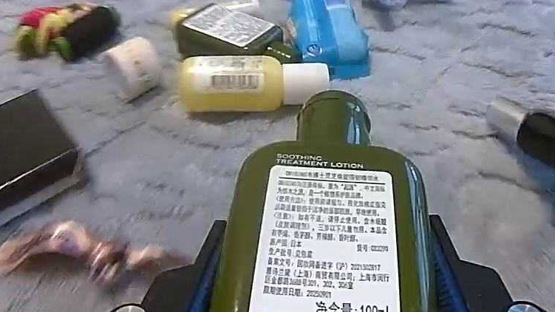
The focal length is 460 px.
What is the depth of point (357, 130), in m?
0.13
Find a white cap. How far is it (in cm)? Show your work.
Position in the image: (304, 80)
Endpoints: (283, 84), (329, 82)
Size in pixels = √((329 - 283)² + (84 - 82)²) = 46 px
Real size ≈ 2.5 cm
Distance = focal length · real size / size in pixels = 460 · 2.5 / 46 = 25.0 cm
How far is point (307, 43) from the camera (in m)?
0.28
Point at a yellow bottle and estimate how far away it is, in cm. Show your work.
Position in the image: (214, 83)
Endpoints: (177, 84), (328, 82)
Size in pixels = √((328 - 177)² + (84 - 82)²) = 151 px
Real size ≈ 8.2 cm
Distance = focal length · real size / size in pixels = 460 · 8.2 / 151 = 25.0 cm
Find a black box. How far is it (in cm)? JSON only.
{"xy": [9, 157], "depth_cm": 18.5}
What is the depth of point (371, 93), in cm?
26.4
